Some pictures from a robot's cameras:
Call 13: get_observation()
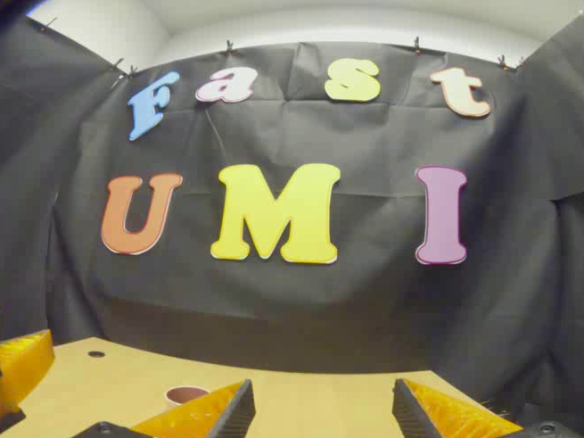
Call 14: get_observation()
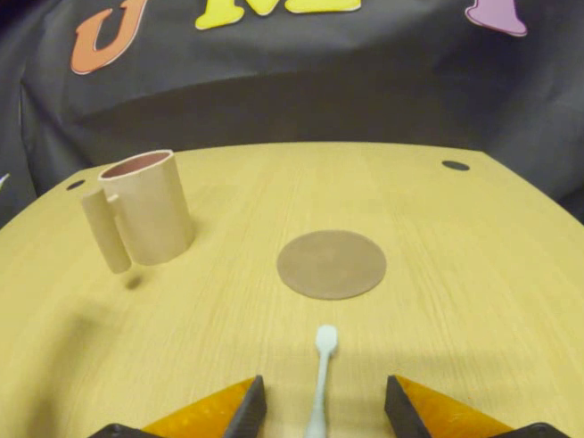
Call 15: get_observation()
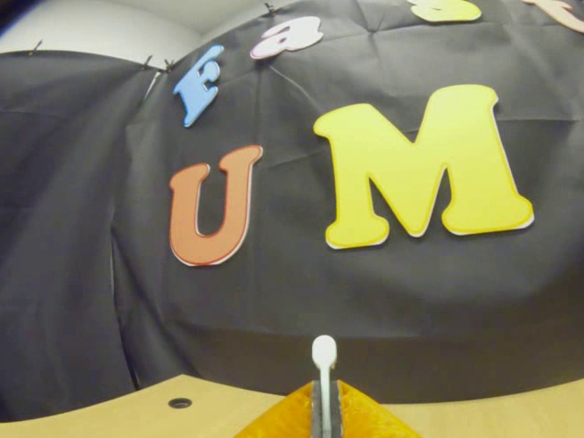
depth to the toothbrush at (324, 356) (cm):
13.7
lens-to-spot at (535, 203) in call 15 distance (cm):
32.7
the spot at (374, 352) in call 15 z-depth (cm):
42.5
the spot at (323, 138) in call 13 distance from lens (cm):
85.4
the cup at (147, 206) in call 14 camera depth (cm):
22.4
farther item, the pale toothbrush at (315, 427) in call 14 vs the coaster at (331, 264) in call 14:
coaster
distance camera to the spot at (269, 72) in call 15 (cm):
70.4
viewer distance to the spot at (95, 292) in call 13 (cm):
82.6
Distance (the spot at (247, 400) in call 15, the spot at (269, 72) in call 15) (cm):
93.4
